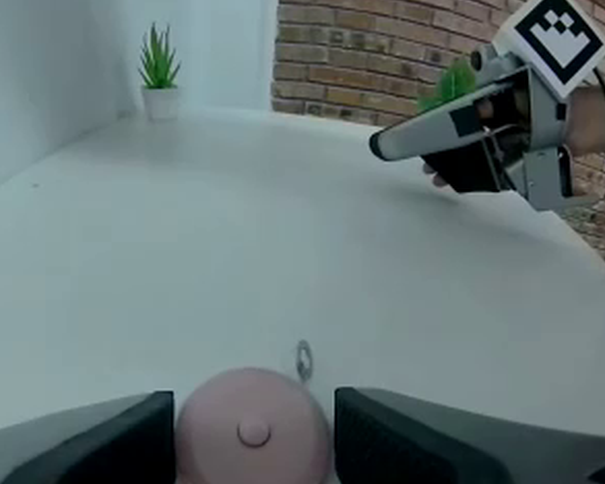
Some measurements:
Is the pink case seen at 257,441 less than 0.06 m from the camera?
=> no
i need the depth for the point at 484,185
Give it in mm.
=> 268 mm
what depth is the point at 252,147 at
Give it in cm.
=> 35.0 cm
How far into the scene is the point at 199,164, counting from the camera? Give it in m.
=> 0.289 m
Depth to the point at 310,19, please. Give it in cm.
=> 83.3 cm
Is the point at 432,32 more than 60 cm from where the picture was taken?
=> yes
